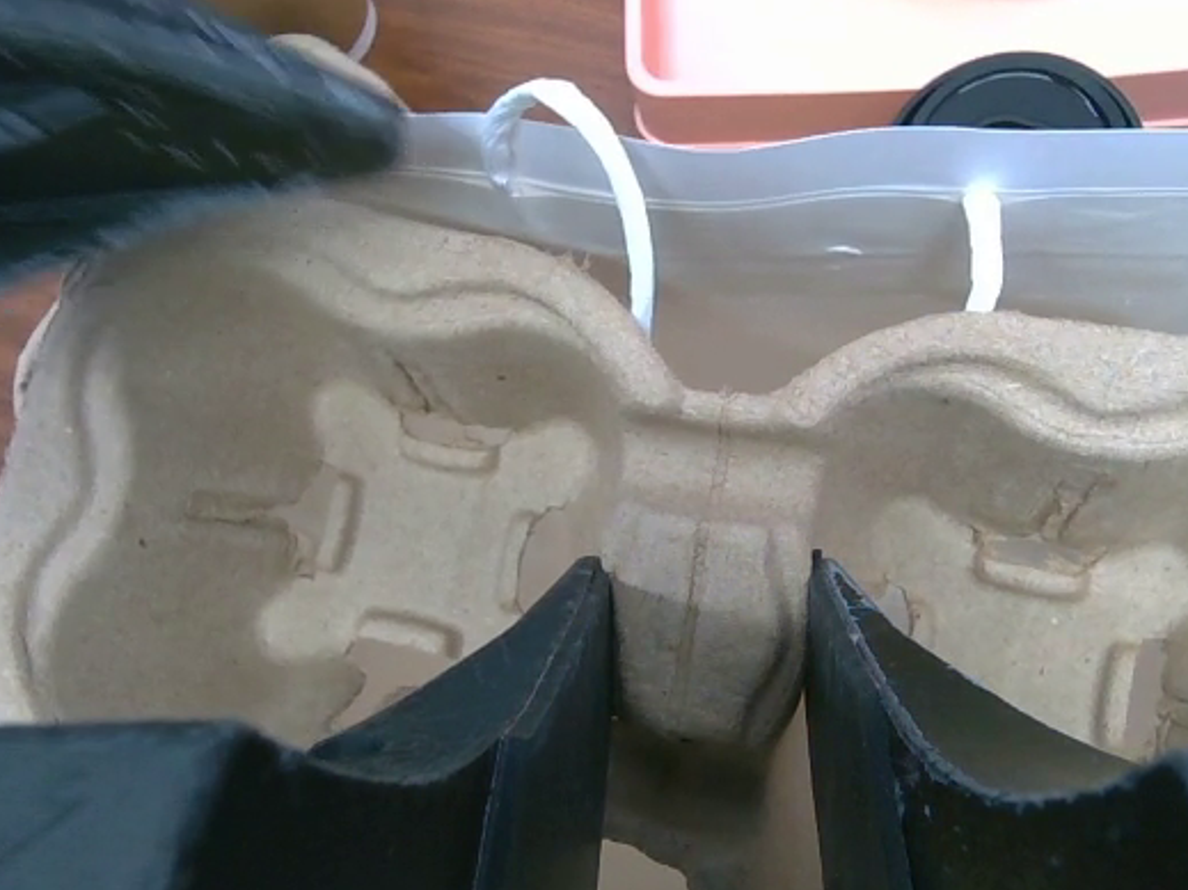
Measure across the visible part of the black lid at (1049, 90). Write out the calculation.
Actual span ~ 6.4 cm
Endpoints: (926, 87), (1123, 93)
Span in the image = sqrt((1123 - 926)**2 + (93 - 87)**2) = 197 px
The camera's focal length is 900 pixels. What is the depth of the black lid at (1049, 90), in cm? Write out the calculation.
Distance = focal length * actual span / span in the image = 900 * 6.4 / 197 = 29.2 cm
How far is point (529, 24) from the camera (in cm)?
45.2
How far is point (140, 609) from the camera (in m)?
0.144
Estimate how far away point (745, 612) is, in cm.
13.1
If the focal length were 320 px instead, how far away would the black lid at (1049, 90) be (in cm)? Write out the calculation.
Distance = focal length * actual span / span in the image = 320 * 6.4 / 197 = 10.4 cm
